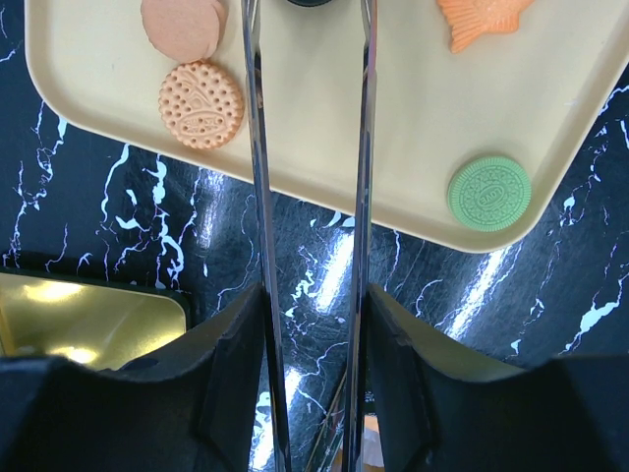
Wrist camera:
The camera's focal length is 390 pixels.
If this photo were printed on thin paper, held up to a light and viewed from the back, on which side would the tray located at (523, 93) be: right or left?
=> left
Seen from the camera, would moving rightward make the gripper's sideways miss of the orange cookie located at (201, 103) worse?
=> yes
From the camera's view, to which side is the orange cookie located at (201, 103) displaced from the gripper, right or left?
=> left
